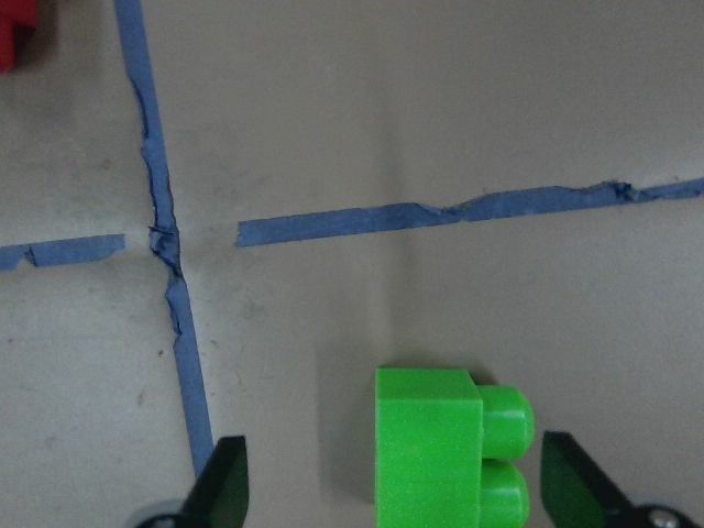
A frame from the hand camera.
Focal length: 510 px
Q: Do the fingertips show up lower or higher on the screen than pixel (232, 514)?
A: The fingertips are higher in the photo.
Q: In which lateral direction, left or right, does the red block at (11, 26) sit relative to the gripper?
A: Left for the red block at (11, 26).
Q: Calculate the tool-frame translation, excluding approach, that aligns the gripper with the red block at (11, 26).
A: You'd move 13.5 cm to the left and 13.9 cm up.
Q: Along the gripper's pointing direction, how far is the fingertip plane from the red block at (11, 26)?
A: 3.7 cm or so.
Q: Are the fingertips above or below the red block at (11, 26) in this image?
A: In the image, the fingertips are below the red block at (11, 26).
